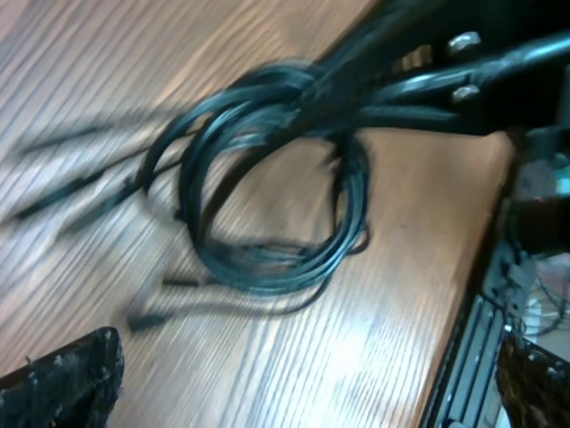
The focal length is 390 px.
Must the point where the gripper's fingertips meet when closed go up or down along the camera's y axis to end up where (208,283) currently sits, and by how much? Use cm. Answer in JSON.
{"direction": "down", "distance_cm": 2.2}

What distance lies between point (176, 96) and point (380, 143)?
20.7 centimetres

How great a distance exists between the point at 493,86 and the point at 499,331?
0.358 metres

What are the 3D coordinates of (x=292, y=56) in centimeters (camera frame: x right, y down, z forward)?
(0.8, -15.5, 38.1)

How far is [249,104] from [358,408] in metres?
0.308

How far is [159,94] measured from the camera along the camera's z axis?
12.94 inches

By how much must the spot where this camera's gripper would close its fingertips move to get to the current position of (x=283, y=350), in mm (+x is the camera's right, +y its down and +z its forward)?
(-8, 83, 238)

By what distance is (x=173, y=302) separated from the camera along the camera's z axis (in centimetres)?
30.8

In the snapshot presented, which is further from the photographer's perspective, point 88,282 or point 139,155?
point 139,155

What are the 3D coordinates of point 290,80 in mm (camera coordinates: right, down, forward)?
(2, -52, 149)

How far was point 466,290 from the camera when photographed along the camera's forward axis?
16.38 inches

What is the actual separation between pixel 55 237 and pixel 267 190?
0.165 m

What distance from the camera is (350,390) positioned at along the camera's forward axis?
35.0 cm

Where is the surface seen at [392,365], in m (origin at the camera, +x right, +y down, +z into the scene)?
(0.105, 0.148, 0.369)

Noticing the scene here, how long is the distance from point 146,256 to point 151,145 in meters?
0.087

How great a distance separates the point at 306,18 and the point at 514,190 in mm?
309

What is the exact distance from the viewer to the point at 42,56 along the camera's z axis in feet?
0.990

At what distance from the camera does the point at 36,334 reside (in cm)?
27.3

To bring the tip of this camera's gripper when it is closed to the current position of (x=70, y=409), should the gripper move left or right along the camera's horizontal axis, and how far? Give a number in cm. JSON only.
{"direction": "left", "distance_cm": 5.0}

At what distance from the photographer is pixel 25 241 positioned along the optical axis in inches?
11.00

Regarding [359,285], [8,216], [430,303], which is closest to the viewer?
[8,216]

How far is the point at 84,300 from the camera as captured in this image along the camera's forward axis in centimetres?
28.6

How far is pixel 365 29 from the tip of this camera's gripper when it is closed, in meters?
0.112

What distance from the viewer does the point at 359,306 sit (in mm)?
366

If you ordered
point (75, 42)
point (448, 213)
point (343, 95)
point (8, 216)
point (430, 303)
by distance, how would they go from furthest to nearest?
point (448, 213)
point (430, 303)
point (75, 42)
point (8, 216)
point (343, 95)

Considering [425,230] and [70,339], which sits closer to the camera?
[70,339]

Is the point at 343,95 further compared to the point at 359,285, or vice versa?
the point at 359,285
